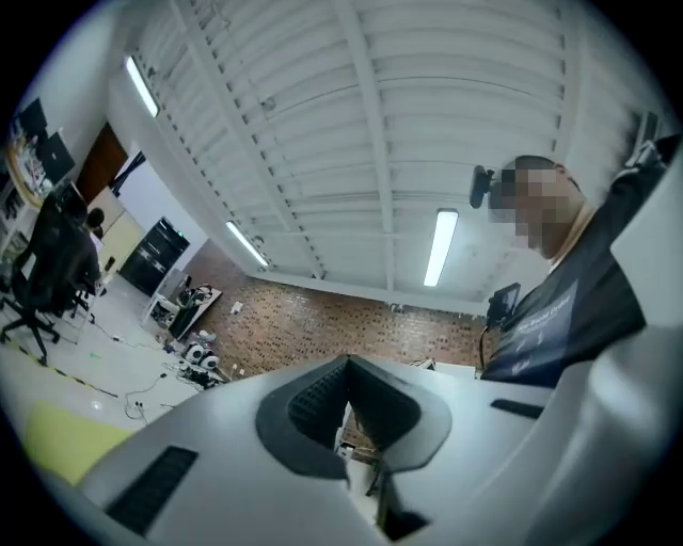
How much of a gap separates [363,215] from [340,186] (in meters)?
0.47

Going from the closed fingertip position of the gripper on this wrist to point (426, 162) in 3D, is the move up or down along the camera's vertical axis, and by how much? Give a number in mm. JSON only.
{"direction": "up", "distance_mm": 1087}

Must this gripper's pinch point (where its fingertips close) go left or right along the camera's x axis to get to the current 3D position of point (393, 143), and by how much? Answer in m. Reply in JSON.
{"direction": "right", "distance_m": 0.450}

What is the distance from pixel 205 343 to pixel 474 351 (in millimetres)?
5046

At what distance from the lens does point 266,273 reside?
394.9cm

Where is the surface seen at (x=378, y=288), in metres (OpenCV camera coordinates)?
(0.662, 0.283, 2.939)

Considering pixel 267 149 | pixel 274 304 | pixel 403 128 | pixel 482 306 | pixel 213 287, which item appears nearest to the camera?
pixel 403 128

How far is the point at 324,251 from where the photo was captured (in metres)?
2.83

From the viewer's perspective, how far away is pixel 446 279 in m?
2.39

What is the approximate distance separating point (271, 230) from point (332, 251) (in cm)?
121.1

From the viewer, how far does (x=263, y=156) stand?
5.322ft

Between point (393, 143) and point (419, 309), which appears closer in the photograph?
point (393, 143)

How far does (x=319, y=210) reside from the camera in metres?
2.12

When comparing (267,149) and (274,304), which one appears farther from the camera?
(274,304)

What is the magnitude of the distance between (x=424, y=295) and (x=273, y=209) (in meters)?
2.73

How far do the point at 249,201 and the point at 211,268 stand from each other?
398.4 centimetres

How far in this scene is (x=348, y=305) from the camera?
2.88 meters

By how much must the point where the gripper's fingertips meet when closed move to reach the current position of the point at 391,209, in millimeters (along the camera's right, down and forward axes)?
(501, -723, 1484)

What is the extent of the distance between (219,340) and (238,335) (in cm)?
58.8

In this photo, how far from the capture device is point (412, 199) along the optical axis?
5.238 ft

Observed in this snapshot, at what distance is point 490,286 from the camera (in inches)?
79.50

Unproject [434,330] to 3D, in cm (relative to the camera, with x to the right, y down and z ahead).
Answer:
(142.1, 87.8, 222.1)

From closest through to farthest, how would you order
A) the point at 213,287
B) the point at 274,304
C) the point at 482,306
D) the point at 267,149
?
the point at 267,149, the point at 482,306, the point at 274,304, the point at 213,287

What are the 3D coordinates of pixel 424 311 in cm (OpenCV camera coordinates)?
(133.2, 63.3, 243.9)

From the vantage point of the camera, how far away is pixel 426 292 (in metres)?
2.63

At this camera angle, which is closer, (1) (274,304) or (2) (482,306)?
(2) (482,306)

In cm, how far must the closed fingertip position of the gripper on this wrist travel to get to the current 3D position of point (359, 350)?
252.1
